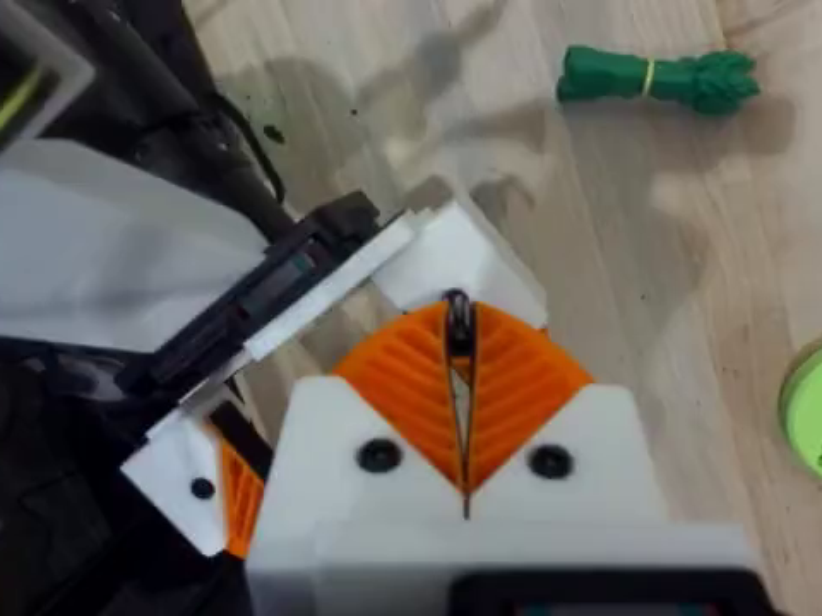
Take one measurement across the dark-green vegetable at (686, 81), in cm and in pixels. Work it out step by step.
Real span ~ 10.2 cm
Edge pixels: (559, 77), (759, 84)
Span in pixels = sqrt((759 - 559)**2 + (84 - 77)**2) = 200 px
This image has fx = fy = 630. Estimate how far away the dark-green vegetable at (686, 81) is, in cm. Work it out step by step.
Distance = focal length * real span / span in pixels = 630 * 10.2 / 200 = 32.1 cm
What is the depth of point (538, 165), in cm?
37.0
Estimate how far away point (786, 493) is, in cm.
39.5
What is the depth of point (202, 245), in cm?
18.5
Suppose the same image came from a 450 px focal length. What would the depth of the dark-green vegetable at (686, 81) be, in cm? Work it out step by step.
Distance = focal length * real span / span in pixels = 450 * 10.2 / 200 = 22.9 cm
